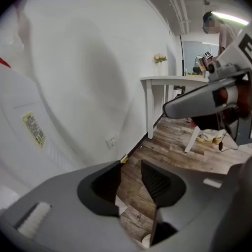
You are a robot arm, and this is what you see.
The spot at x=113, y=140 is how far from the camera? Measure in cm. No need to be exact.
53 centimetres
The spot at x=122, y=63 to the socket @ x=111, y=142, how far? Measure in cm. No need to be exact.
55 centimetres
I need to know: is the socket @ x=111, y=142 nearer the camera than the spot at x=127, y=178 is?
yes
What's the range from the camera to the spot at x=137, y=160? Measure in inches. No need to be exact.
29 inches
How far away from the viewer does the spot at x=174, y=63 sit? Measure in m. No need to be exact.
1.48 metres
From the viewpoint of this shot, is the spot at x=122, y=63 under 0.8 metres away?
yes
